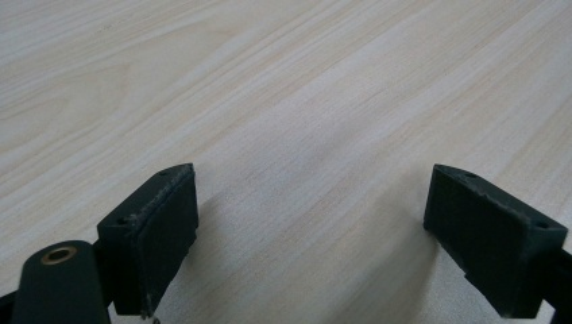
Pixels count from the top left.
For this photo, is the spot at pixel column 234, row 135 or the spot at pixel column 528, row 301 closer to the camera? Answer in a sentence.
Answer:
Weighing the spot at pixel column 234, row 135 against the spot at pixel column 528, row 301 for camera distance, the nearer is the spot at pixel column 528, row 301.
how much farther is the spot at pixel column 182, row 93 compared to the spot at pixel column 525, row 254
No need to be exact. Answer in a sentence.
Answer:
Taking the spot at pixel column 525, row 254 as the reference, the spot at pixel column 182, row 93 is farther away by 7 centimeters.
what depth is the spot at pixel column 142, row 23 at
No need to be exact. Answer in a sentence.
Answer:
From the viewpoint of this photo, the spot at pixel column 142, row 23 is 16 centimeters away.
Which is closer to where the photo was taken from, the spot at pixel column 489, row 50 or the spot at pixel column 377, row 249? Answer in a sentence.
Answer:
Out of the spot at pixel column 489, row 50 and the spot at pixel column 377, row 249, closest to the camera is the spot at pixel column 377, row 249.
